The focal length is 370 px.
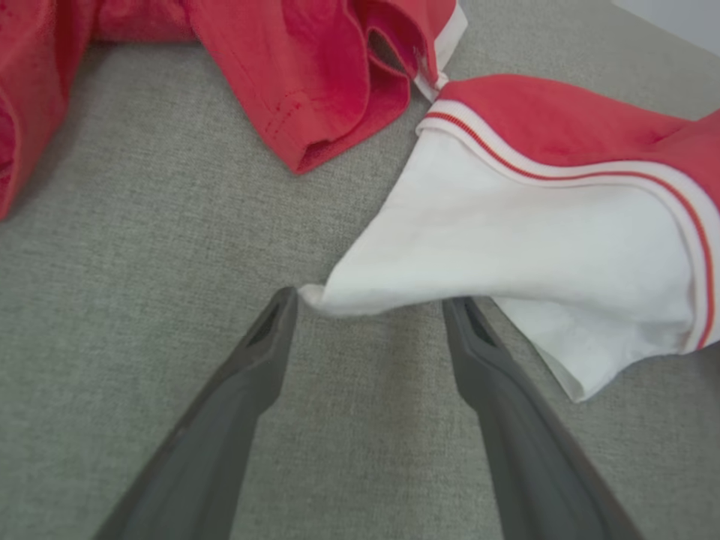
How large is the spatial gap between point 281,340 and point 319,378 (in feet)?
0.100

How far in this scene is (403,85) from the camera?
0.140m

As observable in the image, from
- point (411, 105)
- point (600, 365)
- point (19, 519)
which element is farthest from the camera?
point (411, 105)

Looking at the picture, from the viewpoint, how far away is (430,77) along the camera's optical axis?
13.9 cm

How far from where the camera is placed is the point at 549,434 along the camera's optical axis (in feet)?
0.205

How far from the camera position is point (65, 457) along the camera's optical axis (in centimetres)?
9.4

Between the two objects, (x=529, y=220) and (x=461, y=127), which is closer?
(x=529, y=220)

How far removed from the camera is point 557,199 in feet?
0.362

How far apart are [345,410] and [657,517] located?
0.122 meters

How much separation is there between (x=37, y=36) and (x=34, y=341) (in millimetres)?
79

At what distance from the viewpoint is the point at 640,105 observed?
194 millimetres

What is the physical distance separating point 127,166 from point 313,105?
0.063 m

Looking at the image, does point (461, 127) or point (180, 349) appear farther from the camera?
point (461, 127)

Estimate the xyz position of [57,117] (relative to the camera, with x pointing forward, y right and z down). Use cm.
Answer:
(10.7, -9.2, -4.6)

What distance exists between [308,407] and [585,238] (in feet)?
0.305

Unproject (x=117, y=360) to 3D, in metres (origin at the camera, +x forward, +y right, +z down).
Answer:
(0.102, -0.067, 0.025)

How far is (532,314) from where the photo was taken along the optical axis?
0.416 ft

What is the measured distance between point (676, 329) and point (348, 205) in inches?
4.52

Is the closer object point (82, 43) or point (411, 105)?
point (82, 43)

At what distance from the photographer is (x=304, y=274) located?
0.391 feet

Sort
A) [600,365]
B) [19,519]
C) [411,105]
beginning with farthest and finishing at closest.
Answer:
1. [411,105]
2. [600,365]
3. [19,519]

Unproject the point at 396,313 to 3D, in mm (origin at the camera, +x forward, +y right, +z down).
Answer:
(123, 12, 14)

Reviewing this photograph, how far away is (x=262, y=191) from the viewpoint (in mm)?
124
